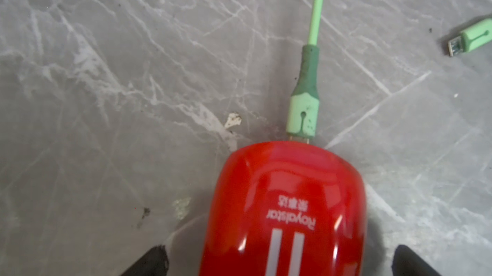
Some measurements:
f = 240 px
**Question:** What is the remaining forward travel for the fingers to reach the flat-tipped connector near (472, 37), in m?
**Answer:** around 0.044 m

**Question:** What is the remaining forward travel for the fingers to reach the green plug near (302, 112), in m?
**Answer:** around 0.028 m

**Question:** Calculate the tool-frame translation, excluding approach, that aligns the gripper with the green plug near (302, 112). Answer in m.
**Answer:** 0.009 m right and 0.048 m up

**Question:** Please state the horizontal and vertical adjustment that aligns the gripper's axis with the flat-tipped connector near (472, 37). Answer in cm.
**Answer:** 8.2 cm right and 7.4 cm up

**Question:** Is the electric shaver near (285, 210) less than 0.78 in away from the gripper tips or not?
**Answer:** no

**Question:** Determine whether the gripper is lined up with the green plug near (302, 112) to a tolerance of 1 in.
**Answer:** no

